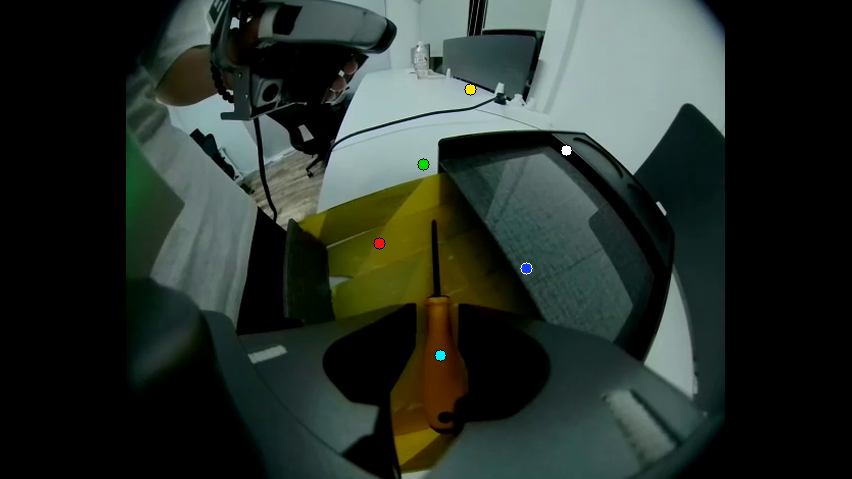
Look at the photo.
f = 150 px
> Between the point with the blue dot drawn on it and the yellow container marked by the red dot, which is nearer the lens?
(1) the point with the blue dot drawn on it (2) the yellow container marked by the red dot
1
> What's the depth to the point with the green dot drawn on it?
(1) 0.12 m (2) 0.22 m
2
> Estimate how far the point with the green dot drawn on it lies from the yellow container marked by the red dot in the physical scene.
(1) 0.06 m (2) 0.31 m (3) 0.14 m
3
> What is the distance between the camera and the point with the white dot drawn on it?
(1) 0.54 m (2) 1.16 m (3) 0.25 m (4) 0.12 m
4
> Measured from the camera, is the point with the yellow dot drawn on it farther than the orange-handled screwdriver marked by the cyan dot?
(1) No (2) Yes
2
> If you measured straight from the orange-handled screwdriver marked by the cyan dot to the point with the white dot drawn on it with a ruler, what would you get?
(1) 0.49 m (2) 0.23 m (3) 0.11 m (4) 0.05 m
2
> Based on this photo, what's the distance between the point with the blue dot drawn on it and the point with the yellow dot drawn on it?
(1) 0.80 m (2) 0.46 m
1
